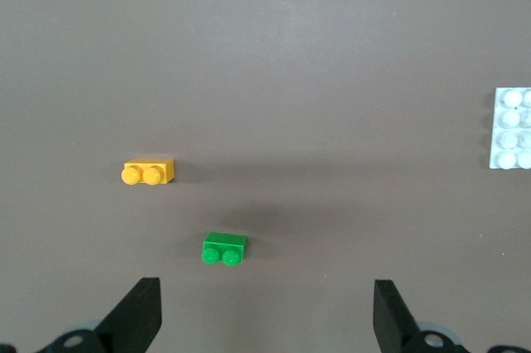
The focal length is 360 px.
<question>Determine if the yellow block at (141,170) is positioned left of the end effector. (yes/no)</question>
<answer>yes</answer>
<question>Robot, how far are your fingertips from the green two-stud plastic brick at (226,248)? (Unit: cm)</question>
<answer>41</answer>
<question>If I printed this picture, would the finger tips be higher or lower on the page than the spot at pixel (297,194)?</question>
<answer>lower</answer>
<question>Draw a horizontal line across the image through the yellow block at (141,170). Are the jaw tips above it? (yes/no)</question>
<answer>no</answer>
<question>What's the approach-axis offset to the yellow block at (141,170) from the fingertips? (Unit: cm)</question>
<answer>37</answer>
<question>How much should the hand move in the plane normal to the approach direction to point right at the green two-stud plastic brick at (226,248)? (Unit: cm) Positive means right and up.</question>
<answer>-9, -12</answer>
